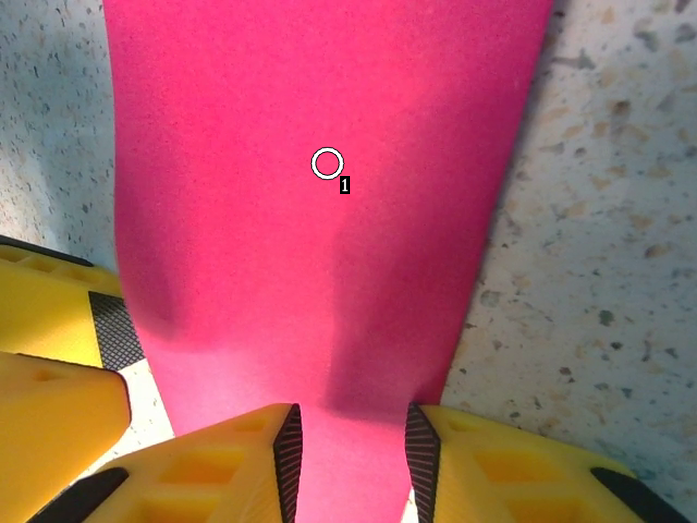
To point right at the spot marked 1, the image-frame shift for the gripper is up.
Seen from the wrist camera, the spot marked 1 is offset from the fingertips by 6 millimeters left.
